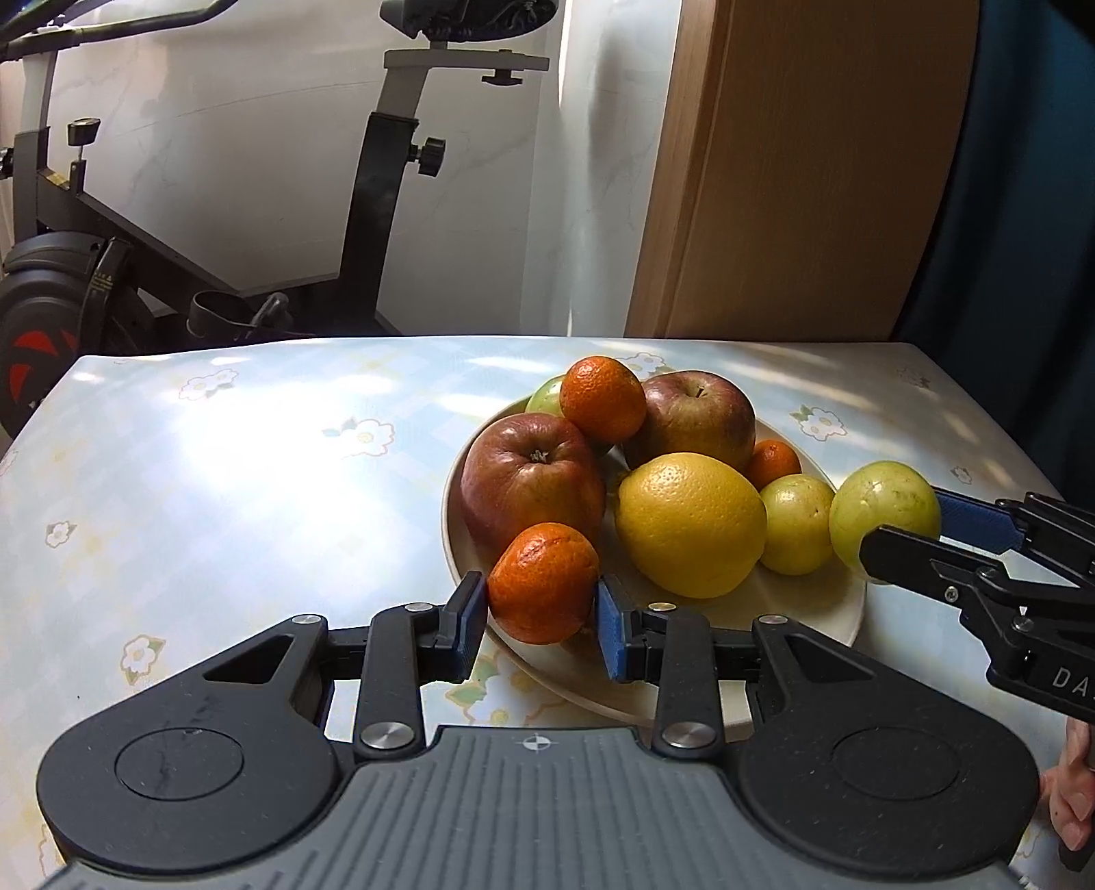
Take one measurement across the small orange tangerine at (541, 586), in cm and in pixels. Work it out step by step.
True span ≈ 3.8 cm
Endpoints: (527, 643), (557, 522)
Apparent span = sqrt((557 - 527)^2 + (643 - 522)^2) = 125 px
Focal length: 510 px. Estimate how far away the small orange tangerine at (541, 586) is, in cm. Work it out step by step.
Depth = focal length * true span / apparent span = 510 * 3.8 / 125 = 15.5 cm
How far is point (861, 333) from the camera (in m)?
0.474
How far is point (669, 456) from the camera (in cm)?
19.7
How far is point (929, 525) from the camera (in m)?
0.143
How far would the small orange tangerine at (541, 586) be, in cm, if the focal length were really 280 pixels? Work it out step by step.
Depth = focal length * true span / apparent span = 280 * 3.8 / 125 = 8.5 cm
